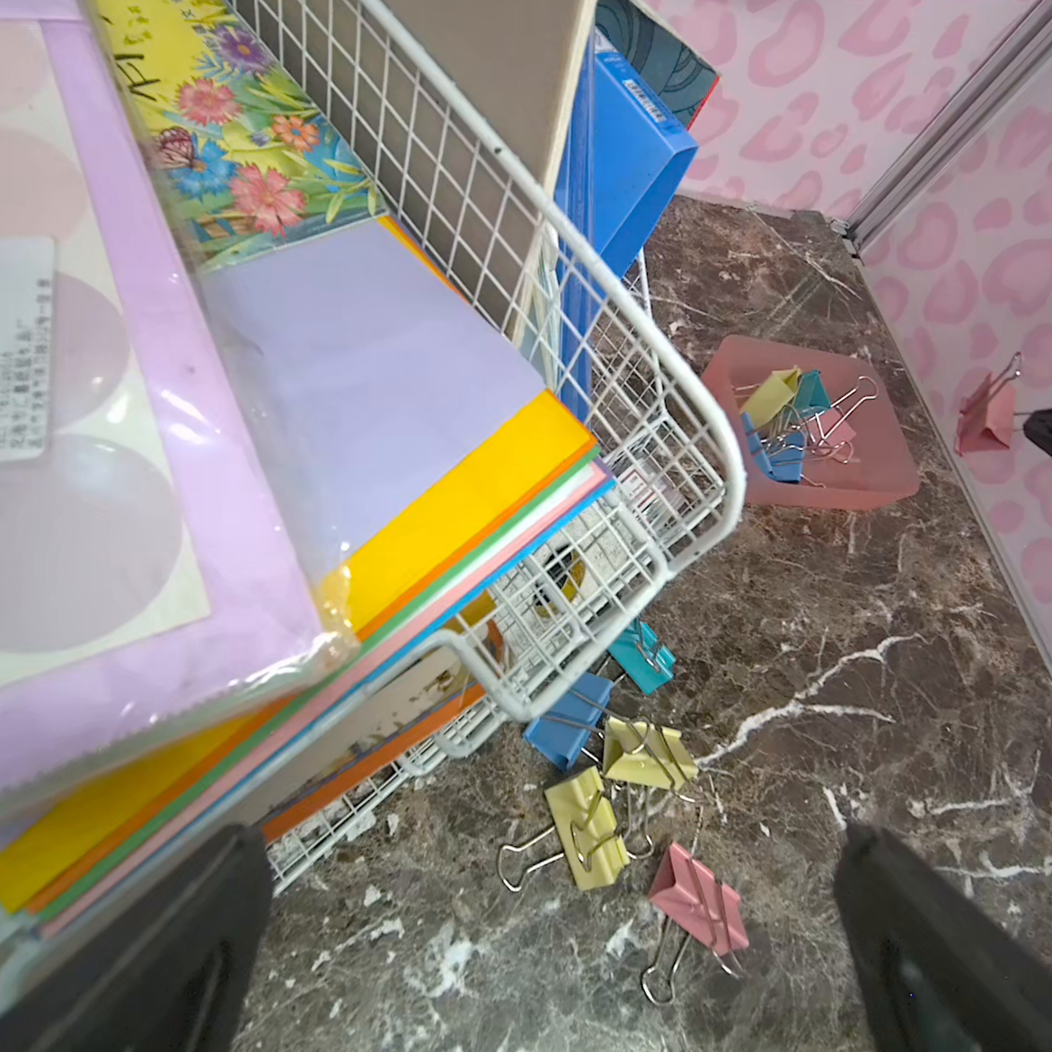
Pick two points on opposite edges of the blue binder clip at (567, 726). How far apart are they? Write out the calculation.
Actual span ≈ 5.3 cm
Opposite edges: (543, 754), (609, 680)
Span in the image = sqrt((609 - 543)^2 + (754 - 680)^2) = 99 px
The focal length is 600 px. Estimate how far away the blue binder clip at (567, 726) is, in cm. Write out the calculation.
Depth = focal length * actual span / span in the image = 600 * 5.3 / 99 = 32.1 cm
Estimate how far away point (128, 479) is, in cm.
11.2
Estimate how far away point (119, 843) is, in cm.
10.4
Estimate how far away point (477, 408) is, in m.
0.16
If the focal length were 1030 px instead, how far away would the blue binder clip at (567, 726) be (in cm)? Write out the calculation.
Depth = focal length * actual span / span in the image = 1030 * 5.3 / 99 = 55.1 cm
